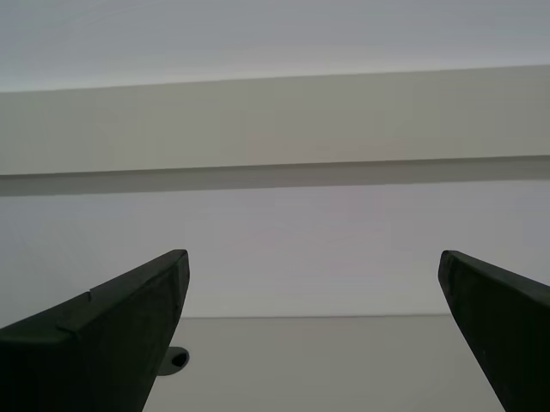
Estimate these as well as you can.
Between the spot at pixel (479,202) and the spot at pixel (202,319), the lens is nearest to the spot at pixel (479,202).
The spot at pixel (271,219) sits 54.4 centimetres from the camera.
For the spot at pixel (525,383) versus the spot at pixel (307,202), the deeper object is the spot at pixel (307,202).
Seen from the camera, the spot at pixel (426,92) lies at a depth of 44.0 centimetres.
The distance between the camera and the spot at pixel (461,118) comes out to 45.0 centimetres.
